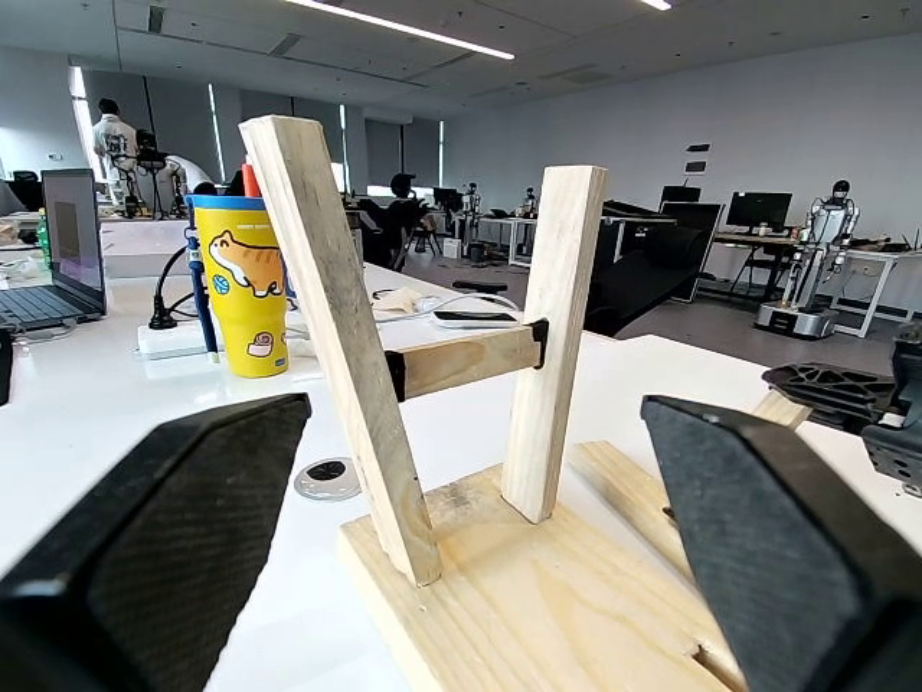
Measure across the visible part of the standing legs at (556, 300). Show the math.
Physical size ≈ 21.3 cm
Edges: (525, 516), (577, 165)
Apparent size = √((577 - 525)² + (516 - 165)²) = 355 px
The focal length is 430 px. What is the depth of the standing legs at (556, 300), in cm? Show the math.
Distance from the camera = focal length · physical size / apparent size = 430 · 21.3 / 355 = 25.8 cm
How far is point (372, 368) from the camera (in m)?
0.185
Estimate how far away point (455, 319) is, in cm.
80.3
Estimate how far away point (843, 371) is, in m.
0.267
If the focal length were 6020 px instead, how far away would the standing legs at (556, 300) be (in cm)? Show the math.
Distance from the camera = focal length · physical size / apparent size = 6020 · 21.3 / 355 = 361.2 cm
